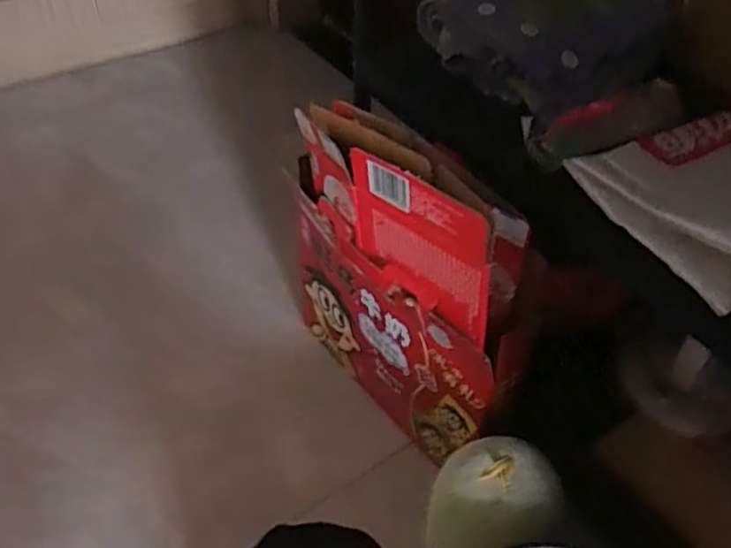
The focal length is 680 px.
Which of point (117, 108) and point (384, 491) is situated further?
point (117, 108)

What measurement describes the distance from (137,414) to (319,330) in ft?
1.019

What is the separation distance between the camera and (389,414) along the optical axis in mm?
1021

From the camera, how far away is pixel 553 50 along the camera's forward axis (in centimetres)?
82.8

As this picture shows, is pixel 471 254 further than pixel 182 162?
No

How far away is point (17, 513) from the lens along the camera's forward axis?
94.6 cm

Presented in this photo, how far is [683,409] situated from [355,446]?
1.513 feet

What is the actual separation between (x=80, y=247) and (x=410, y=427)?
80.9 cm

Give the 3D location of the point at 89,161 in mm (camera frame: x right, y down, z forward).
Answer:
(-606, -248, 1523)

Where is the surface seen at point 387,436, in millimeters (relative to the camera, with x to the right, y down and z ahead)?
(33, 242, 1006)

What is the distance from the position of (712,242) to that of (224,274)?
0.902 m

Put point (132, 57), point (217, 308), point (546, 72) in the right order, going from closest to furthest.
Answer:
point (546, 72) → point (217, 308) → point (132, 57)

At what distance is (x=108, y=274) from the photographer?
1273mm

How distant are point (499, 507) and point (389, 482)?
29.5cm

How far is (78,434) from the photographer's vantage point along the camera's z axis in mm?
1043

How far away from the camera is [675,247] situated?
623 mm

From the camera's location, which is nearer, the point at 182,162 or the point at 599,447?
the point at 599,447

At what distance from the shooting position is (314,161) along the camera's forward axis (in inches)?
34.96

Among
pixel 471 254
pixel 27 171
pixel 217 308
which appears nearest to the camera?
pixel 471 254

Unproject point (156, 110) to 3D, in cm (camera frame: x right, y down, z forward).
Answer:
(-49.0, -38.4, 162.1)

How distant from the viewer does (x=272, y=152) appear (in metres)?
1.542

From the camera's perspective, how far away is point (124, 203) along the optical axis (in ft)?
4.754

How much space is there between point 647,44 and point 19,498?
1.042 meters
